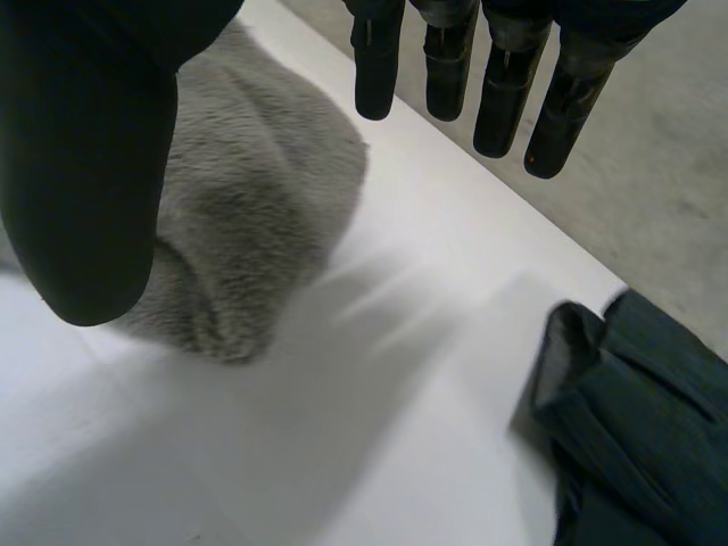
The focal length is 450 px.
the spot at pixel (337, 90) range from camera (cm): 50
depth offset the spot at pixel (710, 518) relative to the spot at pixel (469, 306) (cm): -13
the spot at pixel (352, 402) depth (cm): 19
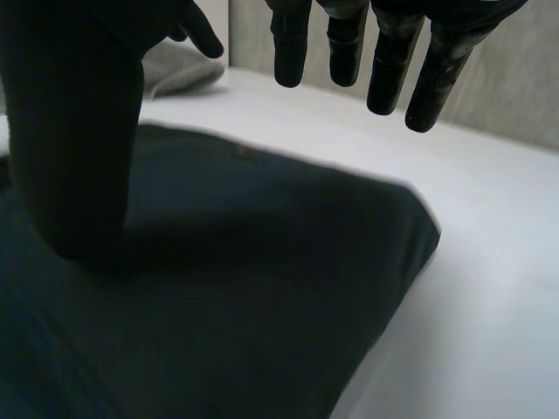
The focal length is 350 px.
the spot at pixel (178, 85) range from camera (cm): 54
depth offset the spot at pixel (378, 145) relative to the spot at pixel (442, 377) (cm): 28
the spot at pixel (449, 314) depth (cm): 21
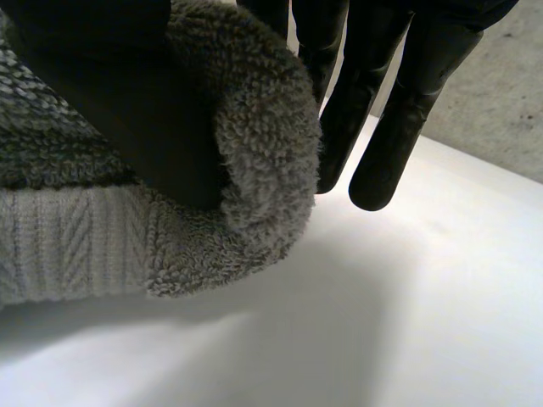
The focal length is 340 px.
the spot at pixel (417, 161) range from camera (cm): 39
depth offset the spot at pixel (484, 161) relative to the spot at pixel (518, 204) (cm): 17
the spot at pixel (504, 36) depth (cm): 46
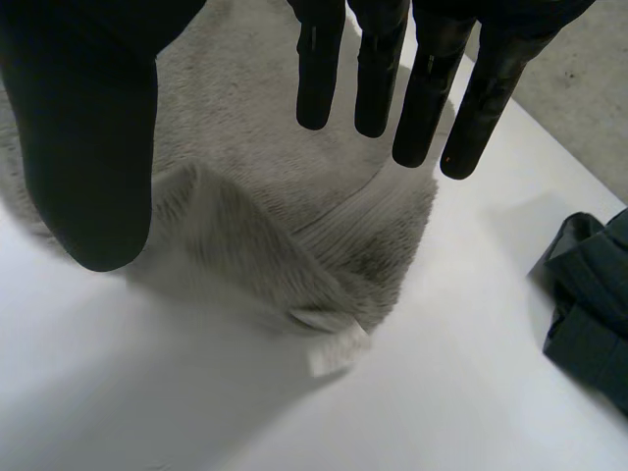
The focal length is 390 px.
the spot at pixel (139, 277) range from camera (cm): 18
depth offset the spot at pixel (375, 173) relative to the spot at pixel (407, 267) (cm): 5
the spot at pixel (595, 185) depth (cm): 58
